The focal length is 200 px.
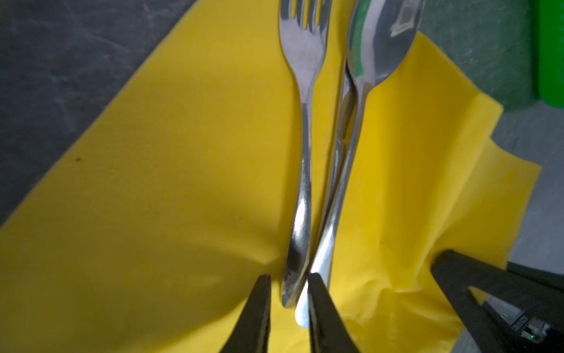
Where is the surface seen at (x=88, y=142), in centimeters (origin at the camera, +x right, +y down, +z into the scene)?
(-6.3, -0.9, 6.4)

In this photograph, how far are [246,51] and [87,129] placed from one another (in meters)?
0.059

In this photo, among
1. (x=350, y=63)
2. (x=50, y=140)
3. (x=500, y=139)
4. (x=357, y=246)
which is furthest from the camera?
(x=500, y=139)

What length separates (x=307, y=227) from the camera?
0.097m

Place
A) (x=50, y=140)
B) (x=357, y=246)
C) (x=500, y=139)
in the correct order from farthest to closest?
1. (x=500, y=139)
2. (x=357, y=246)
3. (x=50, y=140)

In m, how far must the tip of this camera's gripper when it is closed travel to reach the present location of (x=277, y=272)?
0.008

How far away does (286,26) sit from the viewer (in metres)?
0.079

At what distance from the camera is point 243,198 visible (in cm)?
8.7

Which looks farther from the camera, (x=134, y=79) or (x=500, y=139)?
(x=500, y=139)

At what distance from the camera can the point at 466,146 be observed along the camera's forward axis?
0.090 meters

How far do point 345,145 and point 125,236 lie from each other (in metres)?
0.098

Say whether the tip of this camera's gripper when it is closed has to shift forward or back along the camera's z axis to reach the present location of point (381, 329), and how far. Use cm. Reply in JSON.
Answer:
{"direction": "forward", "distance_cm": 3.3}

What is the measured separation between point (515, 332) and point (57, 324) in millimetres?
199

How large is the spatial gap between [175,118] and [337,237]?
3.70 inches

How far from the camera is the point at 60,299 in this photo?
0.068 metres

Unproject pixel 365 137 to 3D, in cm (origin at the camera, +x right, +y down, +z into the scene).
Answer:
(4.2, -1.7, 10.5)

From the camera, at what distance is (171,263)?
80 mm

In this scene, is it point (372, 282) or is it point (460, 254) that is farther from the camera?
point (372, 282)

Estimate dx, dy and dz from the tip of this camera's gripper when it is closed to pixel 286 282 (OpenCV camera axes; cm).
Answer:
(0.2, 0.1, 0.6)

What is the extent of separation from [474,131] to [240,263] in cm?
11.9

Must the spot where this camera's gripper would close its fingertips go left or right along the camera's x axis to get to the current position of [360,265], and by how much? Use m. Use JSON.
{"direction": "right", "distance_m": 0.047}

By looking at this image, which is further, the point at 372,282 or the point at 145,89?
the point at 372,282

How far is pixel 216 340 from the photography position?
0.095m

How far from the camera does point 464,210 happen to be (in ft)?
0.339

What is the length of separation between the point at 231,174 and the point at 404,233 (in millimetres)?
100

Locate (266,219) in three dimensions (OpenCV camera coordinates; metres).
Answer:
(-0.009, 0.020, 0.093)

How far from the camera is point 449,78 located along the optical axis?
91 millimetres
